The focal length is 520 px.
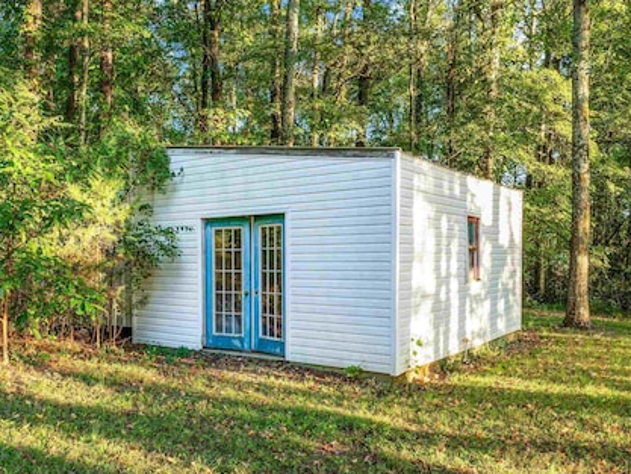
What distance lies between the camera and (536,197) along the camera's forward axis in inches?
608

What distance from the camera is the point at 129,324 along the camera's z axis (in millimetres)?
8768

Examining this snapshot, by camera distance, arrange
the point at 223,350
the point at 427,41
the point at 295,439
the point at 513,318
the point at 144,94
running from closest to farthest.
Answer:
the point at 295,439 < the point at 223,350 < the point at 513,318 < the point at 427,41 < the point at 144,94

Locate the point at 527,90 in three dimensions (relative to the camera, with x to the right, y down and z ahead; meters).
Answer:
(5.52, -3.82, 13.91)

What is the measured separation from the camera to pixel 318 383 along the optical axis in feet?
20.4

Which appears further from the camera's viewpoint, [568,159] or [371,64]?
[568,159]

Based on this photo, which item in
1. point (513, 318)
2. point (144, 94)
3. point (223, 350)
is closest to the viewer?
point (223, 350)

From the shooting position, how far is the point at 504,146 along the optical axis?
44.3 feet

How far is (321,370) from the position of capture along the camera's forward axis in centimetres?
678

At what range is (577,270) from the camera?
11.3m

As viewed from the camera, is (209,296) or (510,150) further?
(510,150)

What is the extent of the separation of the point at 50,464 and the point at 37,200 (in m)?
3.48

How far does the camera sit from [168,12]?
47.0ft

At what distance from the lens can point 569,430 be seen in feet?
15.8

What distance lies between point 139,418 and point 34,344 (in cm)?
399

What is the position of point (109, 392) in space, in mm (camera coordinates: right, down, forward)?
(-2268, 1718, 5589)

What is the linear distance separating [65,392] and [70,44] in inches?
356

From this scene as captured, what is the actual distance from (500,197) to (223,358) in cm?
597

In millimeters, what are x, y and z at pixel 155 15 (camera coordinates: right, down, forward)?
(-4331, -5938, 14016)

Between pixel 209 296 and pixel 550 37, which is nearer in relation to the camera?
pixel 209 296

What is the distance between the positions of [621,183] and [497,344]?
9945 mm

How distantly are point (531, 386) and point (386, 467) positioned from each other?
326 cm

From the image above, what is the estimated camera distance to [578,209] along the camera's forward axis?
1113 cm
